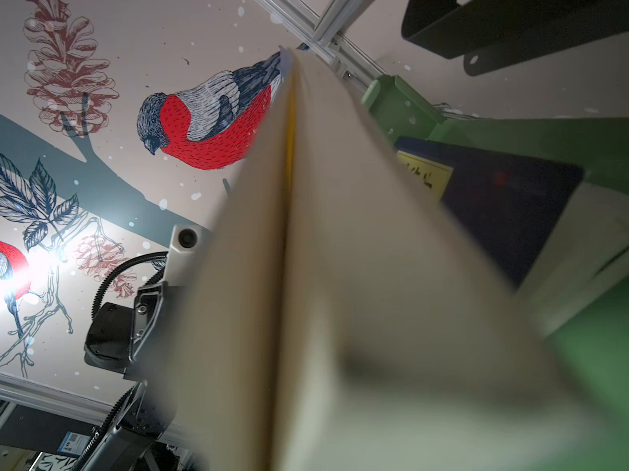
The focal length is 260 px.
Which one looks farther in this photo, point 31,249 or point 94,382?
point 94,382

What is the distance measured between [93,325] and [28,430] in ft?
2.565

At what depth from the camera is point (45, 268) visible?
1.800 feet

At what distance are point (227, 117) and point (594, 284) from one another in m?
0.594

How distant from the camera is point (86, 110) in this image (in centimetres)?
48.8

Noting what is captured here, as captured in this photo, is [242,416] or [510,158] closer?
[242,416]

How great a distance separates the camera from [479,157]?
15.4 centimetres

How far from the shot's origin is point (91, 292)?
1.936 ft

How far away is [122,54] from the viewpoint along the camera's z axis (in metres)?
0.477

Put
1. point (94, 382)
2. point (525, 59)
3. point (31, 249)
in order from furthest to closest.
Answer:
point (94, 382), point (31, 249), point (525, 59)

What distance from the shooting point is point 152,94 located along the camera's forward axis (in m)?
0.511

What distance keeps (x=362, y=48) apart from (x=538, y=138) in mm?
464

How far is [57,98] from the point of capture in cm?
46.9

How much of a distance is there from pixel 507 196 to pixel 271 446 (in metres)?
0.135

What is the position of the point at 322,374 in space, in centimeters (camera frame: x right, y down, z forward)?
(0.2, 3.6, 7.5)

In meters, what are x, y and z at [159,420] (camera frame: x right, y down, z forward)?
(-0.194, 0.215, 0.315)

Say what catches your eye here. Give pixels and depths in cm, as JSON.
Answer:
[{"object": "lifted blue book", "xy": [502, 206], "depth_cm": 13.2}]

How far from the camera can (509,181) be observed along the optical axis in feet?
0.433
